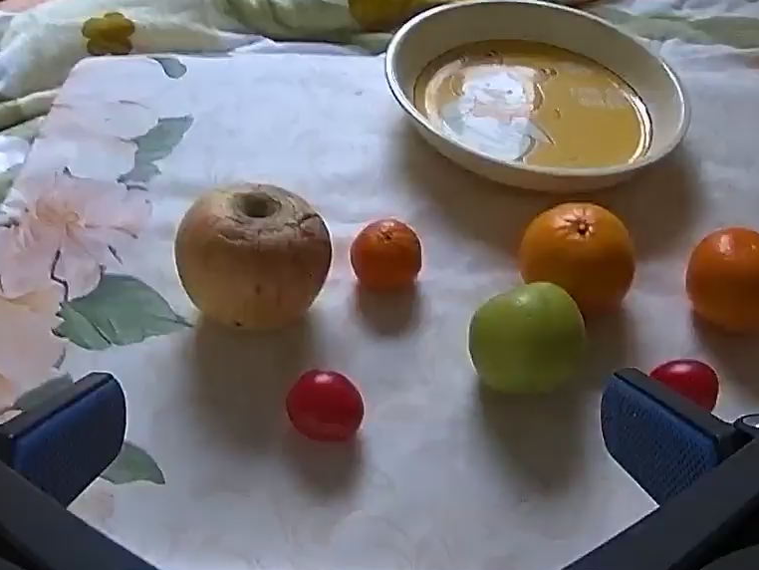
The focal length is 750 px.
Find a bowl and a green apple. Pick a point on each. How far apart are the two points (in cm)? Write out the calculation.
Bowl: at (447, 28), depth ≈ 51.6 cm
Green apple: at (524, 339), depth ≈ 30.6 cm
Offset across the image ≈ 18.4 cm
Depth offset = 51.6 - 30.6 = 21.0 cm
Distance = √(offset across the image² + depth offset²) = √(18.4² + 21.0²) = 27.9 cm
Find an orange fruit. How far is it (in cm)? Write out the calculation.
Location: (580, 249)
Edge pixels: (529, 225), (631, 281)
Span in pixels = √((631 - 529)² + (281 - 225)²) = 116 px
True span ≈ 5.7 cm
Distance = focal length · true span / span in pixels = 750 · 5.7 / 116 = 36.9 cm
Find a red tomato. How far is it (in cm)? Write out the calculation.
Location: (325, 402)
Edge pixels: (286, 405), (363, 405)
Span in pixels = 363 - 286 = 77 px
True span ≈ 3.2 cm
Distance = focal length · true span / span in pixels = 750 · 3.2 / 77 = 31.2 cm
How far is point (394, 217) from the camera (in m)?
0.410
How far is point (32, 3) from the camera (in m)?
0.860
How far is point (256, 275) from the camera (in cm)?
31.3
